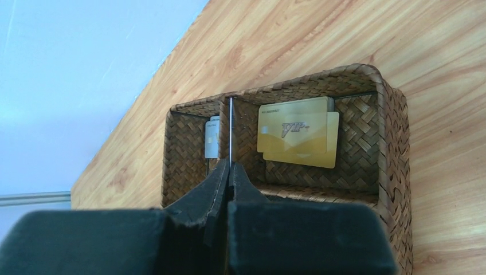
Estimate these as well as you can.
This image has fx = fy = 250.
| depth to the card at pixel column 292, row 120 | 26.2 cm |
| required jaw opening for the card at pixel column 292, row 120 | 5.5 cm |
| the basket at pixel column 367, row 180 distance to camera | 22.2 cm |
